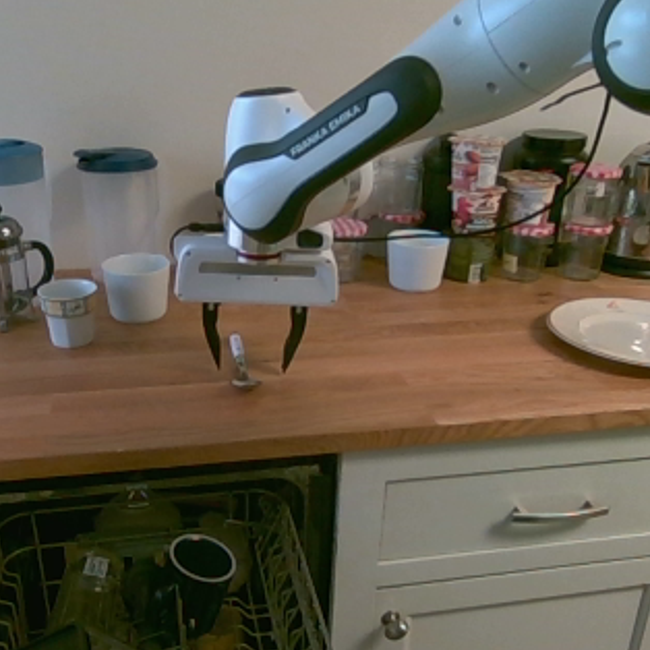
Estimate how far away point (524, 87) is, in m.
0.683
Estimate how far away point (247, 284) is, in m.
1.006
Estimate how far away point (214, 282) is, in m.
1.006
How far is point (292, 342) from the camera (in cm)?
105.0
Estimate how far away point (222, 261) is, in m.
0.996
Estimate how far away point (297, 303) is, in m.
1.017
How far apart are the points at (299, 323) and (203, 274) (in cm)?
13.6
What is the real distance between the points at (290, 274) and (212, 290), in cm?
9.8
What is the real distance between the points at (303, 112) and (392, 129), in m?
0.194
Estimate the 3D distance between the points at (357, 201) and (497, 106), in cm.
21.0
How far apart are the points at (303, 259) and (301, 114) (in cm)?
17.3
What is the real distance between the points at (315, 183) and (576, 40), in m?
0.244
